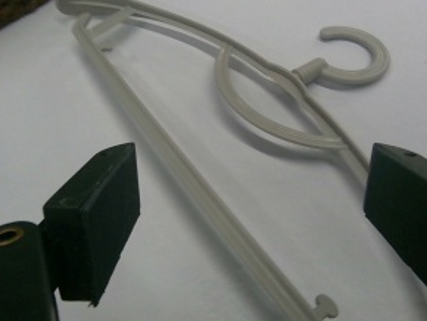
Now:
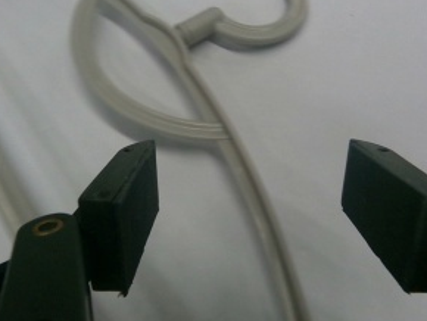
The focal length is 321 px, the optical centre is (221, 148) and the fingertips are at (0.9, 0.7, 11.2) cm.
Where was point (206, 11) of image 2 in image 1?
[313, 60]
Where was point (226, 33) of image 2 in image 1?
[330, 76]
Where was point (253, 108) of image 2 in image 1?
[361, 128]
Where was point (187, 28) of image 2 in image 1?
[302, 72]
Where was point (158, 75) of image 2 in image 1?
[281, 106]
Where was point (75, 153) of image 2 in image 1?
[220, 163]
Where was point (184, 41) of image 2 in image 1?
[302, 81]
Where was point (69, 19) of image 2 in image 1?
[207, 72]
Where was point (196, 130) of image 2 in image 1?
[321, 141]
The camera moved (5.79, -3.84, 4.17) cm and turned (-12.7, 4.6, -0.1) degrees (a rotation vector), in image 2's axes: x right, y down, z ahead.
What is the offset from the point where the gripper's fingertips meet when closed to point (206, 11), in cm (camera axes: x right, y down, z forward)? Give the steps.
Same point in image 1: (313, 60)
Lens distortion: small
Corrected for the turn = (313, 60) rotated by (12.7, -4.6, 0.1) degrees = (293, -20)
Parallax in x = 293 - 206 = 87 px
Pixels from centre = 293 - 221 = 72 px
Depth = (focal length * move right - pixels from centre * move ahead) / parallax = (321 * 5.79 - 72 * 4.17) / 87 = (1858.59 - 300.24) / 87 = 1558.35 / 87 = 17.9 cm
Right of the camera = (x - centre x) * depth / focal length = (206 - 221) * 17.9 / 321 = -0.8 cm
Down from the camera = (y - centre y) * depth / focal length = (11 - 148) * 17.9 / 321 = -7.6 cm
Offset = (right, down, depth) - fingertips = (-0.8, -7.6, 17.9) - (0.9, 0.7, 11.2) = (-1.7, -8.3, 6.7) cm
Between the fingers? no
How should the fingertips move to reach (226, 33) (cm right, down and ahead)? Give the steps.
Same point in image 1: (330, 76)
Lens distortion: small
Corrected for the turn = (330, 76) rotated by (12.7, -4.6, 0.1) degrees = (309, -1)
Parallax in x = 309 - 226 = 83 px
Pixels from centre = 309 - 221 = 88 px
Depth = (focal length * move right - pixels from centre * move ahead) / parallax = (321 * 5.79 - 88 * 4.17) / 83 = (1858.59 - 366.96) / 83 = 1491.63 / 83 = 18.0 cm
Right of the camera = (x - centre x) * depth / focal length = (226 - 221) * 18.0 / 321 = 0.3 cm
Down from the camera = (y - centre y) * depth / focal length = (33 - 148) * 18.0 / 321 = -6.4 cm
Offset = (right, down, depth) - fingertips = (0.3, -6.4, 18.0) - (0.9, 0.7, 11.2) = (-0.6, -7.1, 6.8) cm
Between the fingers? no
